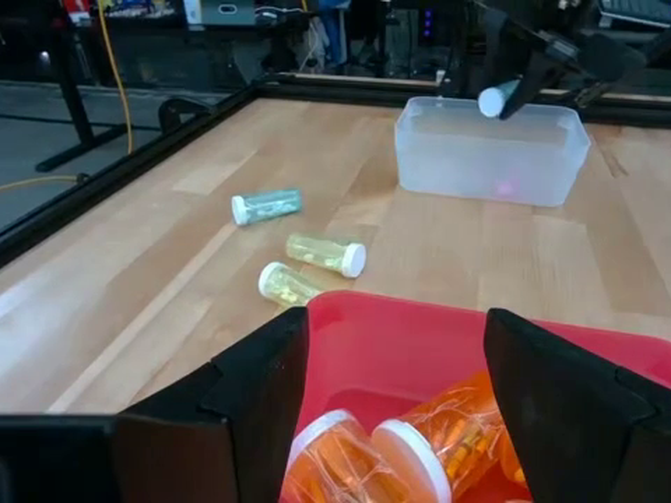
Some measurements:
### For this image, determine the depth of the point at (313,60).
approximately 232.0 cm

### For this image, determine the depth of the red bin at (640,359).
approximately 20.4 cm

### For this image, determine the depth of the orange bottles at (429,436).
approximately 19.2 cm

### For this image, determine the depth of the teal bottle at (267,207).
approximately 42.9 cm

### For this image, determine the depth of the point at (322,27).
approximately 226.1 cm

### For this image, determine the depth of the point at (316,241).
approximately 36.9 cm

